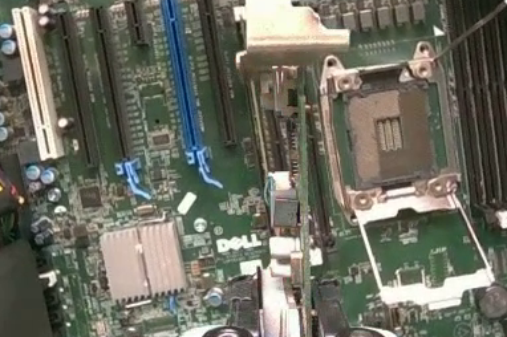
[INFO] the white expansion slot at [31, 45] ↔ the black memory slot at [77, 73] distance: 2.9 cm
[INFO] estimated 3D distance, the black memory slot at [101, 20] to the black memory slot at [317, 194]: 16.1 cm
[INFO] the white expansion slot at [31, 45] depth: 28.8 cm
